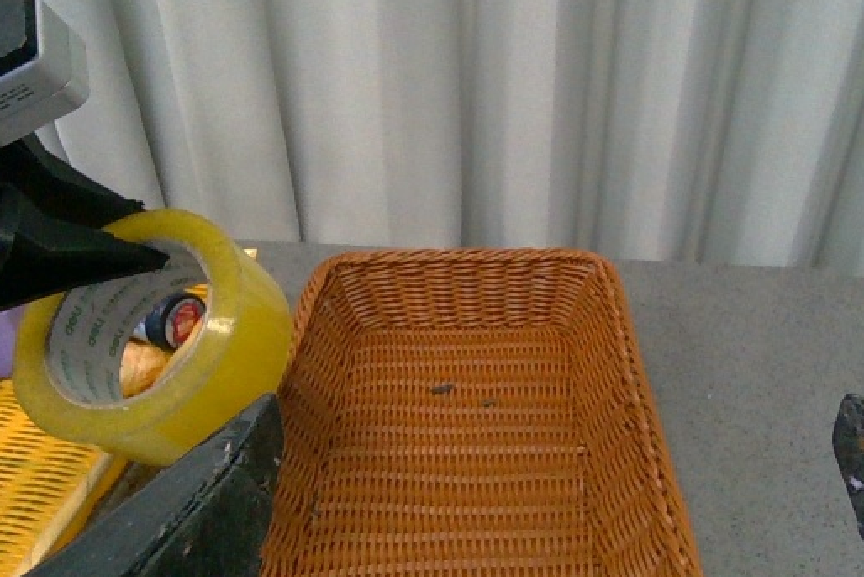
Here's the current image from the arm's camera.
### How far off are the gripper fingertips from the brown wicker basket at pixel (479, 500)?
Roughly 336 mm

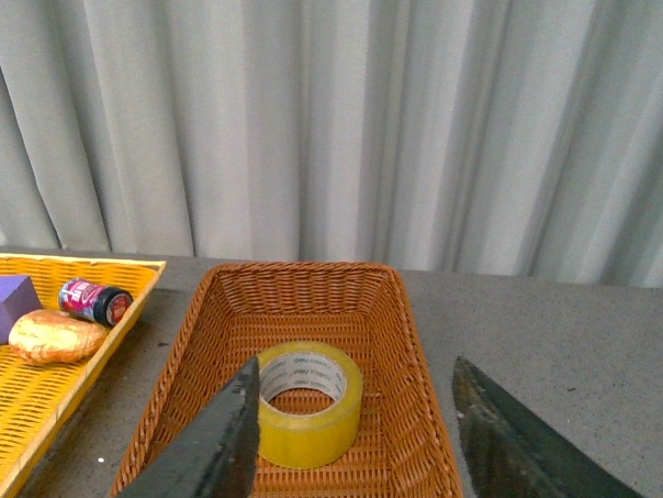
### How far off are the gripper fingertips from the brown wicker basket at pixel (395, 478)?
Roughly 311 mm

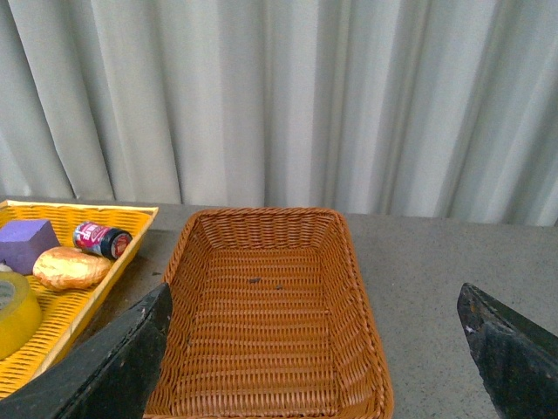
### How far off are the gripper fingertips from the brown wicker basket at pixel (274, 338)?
Roughly 336 mm

